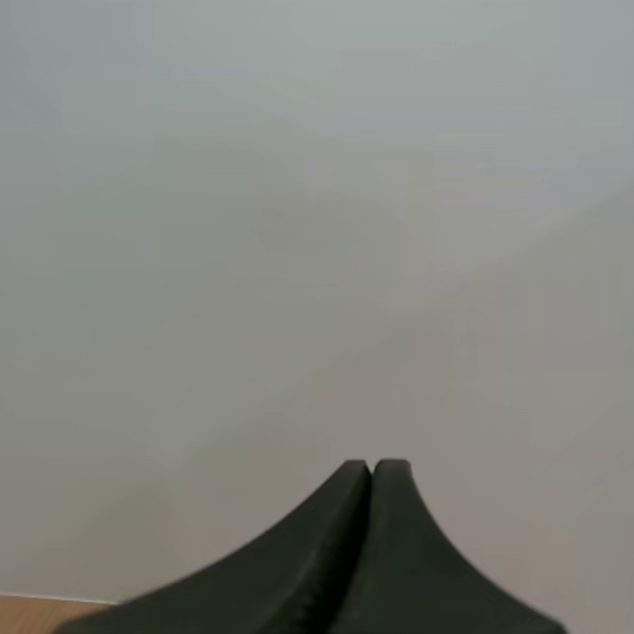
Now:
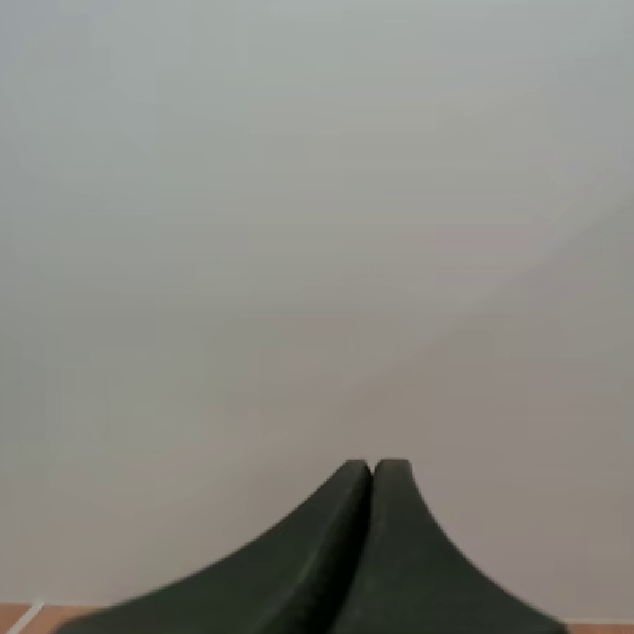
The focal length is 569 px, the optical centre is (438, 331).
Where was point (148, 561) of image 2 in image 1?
[48, 556]
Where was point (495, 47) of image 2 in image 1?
out of view
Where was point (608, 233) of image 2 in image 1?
[631, 212]
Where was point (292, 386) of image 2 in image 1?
[210, 377]
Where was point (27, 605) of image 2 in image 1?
out of view
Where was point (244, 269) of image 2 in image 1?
[137, 228]
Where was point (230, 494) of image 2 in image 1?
[140, 492]
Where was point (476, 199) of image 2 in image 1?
[456, 154]
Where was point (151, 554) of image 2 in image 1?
[51, 549]
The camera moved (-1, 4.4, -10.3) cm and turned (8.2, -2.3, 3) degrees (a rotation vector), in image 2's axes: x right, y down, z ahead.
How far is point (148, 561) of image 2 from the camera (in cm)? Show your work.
In image 1: (48, 556)
Lens distortion: small
Without the rotation = (48, 556) rotated by (-8.2, 2.3, -3) degrees = (69, 670)
Shift in y = 670 - 561 = 109 px
Pixels from centre = 670 - 331 = 339 px
Depth = (focal length × move down - pixels from centre × move ahead) / shift = (569 × 4.4 - 339 × (-10.3)) / 109 = (2503.6 - (-3491.7)) / 109 = 5995.3 / 109 = 55.0 cm
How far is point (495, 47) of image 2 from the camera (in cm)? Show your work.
In image 1: out of view, so can't triangulate
Depth by eye ≈ 35.7 cm
